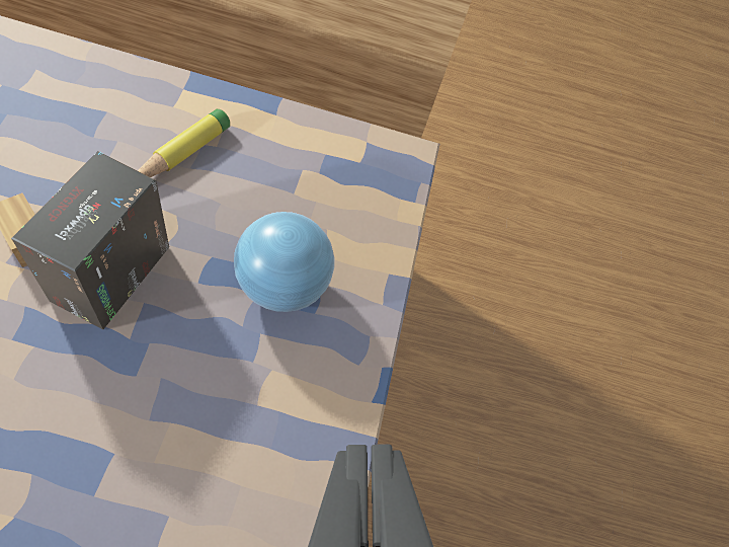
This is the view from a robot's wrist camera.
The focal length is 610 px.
Prompt: Which is closer: the ball at (284,261), the marker at (186,143)?
Response: ball

Prompt: Which is closer: the box at (95,239), the block at (14,220)?
Response: box

Prompt: Which is closer: the spot at pixel (190,157), the spot at pixel (260,542)?
Response: spot at pixel (260,542)

Prompt: Which is closer: the spot at pixel (630,210), the spot at pixel (588,50)?
Response: spot at pixel (630,210)

Prompt: Which is closer: the spot at pixel (295,262), the spot at pixel (498,375)?
Response: spot at pixel (295,262)

